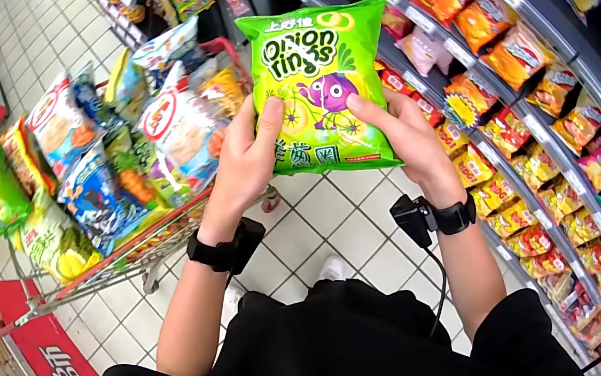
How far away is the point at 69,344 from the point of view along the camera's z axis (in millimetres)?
1306

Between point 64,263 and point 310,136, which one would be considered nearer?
point 310,136

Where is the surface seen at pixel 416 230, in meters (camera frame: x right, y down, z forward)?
(0.134, 0.048, 0.366)

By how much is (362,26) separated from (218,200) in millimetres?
232

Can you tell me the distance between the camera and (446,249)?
37.0 cm

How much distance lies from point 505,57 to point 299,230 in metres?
1.084

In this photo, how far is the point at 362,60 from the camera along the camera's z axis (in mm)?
304

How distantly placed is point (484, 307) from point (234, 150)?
375mm

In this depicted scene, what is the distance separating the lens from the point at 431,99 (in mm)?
1081

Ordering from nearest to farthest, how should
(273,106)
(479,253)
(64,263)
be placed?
(273,106), (479,253), (64,263)

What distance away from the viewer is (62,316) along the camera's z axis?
1375 mm

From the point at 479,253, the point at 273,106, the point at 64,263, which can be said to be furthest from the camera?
the point at 64,263

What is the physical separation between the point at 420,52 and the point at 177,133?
798 millimetres

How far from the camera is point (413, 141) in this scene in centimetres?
31.7

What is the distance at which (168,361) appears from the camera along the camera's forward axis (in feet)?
1.084

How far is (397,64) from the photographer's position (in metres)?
1.093

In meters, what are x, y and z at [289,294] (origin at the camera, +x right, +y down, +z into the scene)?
(-0.047, 0.462, 1.392)

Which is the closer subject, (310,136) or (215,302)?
(310,136)

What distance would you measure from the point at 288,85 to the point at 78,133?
47.8 cm

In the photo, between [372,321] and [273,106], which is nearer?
[273,106]

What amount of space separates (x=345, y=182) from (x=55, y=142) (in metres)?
1.260

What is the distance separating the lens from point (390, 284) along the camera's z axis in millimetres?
1373

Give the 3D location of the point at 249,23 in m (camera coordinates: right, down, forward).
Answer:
(-0.055, -0.178, 0.324)
